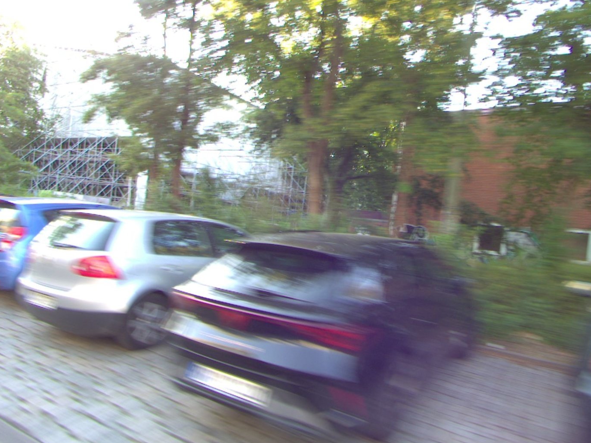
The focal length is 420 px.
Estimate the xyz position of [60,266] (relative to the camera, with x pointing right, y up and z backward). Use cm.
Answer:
(-240, -44, -442)

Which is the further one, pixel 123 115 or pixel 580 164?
pixel 123 115

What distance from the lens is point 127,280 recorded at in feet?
14.4

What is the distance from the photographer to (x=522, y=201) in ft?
69.5

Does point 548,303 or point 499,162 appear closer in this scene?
point 548,303

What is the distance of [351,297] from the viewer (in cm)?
261

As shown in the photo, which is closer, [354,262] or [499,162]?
[354,262]

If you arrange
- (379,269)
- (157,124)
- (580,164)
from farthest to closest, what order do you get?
(157,124) → (580,164) → (379,269)

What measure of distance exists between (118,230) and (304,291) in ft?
8.52

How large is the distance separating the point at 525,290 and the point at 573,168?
2275mm

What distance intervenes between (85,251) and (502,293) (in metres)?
6.03

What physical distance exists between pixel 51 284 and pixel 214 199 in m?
6.41

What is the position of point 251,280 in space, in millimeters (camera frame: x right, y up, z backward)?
(-304, -395, -2936)

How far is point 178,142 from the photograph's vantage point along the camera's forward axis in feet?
35.2

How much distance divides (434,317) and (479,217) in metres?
17.0

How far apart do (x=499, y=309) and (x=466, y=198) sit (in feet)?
58.5

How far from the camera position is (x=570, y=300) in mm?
6336

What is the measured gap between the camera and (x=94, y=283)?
13.8 ft

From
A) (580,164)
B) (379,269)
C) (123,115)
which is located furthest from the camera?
(123,115)

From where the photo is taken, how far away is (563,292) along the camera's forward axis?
630 centimetres

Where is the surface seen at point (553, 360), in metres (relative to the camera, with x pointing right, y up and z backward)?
(3.39, -1.75, -5.38)

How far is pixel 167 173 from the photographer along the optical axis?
13.0m

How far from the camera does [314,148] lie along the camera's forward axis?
984 cm
